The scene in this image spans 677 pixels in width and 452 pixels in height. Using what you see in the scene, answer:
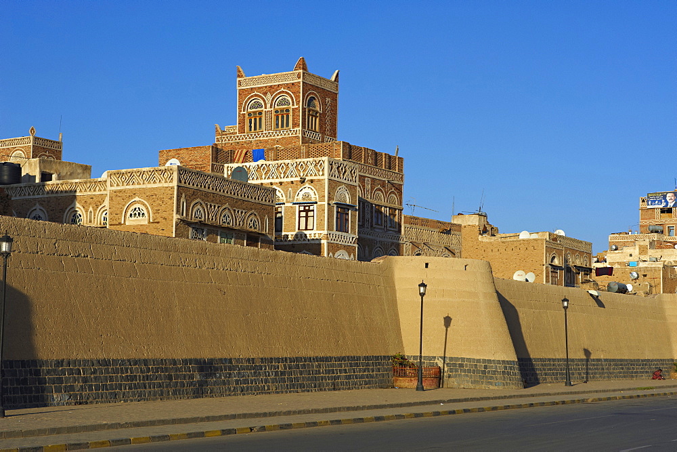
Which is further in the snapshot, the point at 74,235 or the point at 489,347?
the point at 489,347

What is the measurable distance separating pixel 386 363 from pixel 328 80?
36200 millimetres

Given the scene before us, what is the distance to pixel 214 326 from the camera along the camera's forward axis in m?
24.3

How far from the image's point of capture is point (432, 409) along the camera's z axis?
23.6 metres

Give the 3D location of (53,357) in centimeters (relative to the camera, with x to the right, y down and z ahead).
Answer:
(-605, 279, 1967)

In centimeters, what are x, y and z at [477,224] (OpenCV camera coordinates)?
(1100, -11, 7338)

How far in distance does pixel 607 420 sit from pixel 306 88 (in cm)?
4312

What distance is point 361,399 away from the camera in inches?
982

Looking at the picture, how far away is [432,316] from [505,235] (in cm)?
3972

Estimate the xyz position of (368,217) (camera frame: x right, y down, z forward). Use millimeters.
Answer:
(1960, -572, 60344)

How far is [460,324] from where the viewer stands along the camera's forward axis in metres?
32.3

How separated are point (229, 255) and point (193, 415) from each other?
7351 mm

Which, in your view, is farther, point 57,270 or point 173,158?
point 173,158

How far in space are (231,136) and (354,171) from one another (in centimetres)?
1118

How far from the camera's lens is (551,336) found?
131 feet

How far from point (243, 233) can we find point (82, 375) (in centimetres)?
2401

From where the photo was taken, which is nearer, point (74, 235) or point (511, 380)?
point (74, 235)

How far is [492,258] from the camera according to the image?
71.1m

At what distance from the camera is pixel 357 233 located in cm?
5681

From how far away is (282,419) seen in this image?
19500 mm

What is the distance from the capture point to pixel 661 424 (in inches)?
830

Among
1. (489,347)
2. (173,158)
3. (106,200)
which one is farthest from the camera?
(173,158)

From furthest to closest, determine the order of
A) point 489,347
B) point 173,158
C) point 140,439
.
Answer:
point 173,158 > point 489,347 > point 140,439
